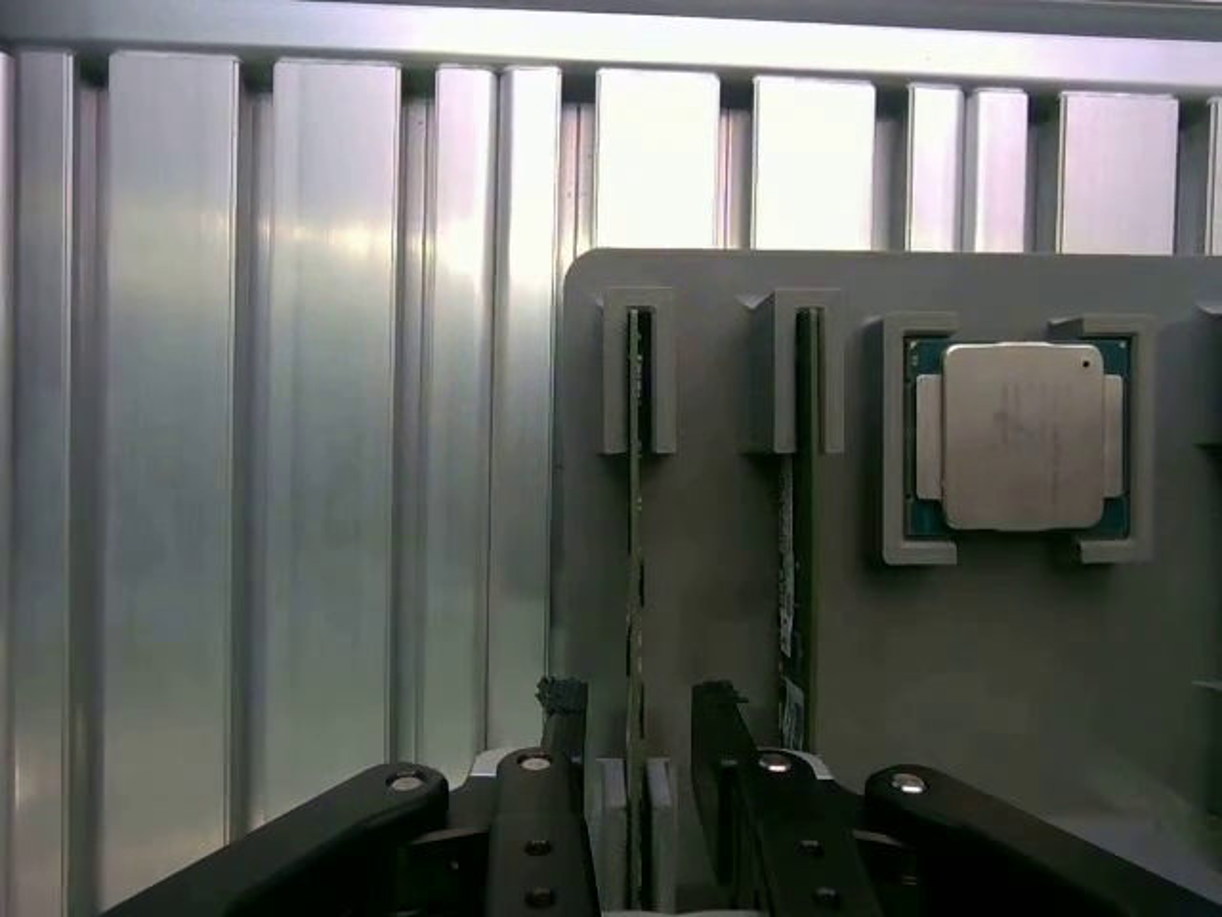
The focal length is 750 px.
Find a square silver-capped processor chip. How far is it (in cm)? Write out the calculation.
Position in the image: (1020, 438)
Edge pixels: (1023, 342), (1023, 530)
Apparent size = 530 - 342 = 188 px
True size ≈ 4.3 cm
Depth = focal length * true size / apparent size = 750 * 4.3 / 188 = 17.2 cm
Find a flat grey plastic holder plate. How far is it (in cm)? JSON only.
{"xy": [707, 572], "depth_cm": 18.2}
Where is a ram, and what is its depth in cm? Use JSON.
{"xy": [636, 499], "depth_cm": 15.7}
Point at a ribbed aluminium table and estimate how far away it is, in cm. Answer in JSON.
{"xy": [287, 478], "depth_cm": 18.6}
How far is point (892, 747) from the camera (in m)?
0.184
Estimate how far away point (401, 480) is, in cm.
18.8
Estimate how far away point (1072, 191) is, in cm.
19.2
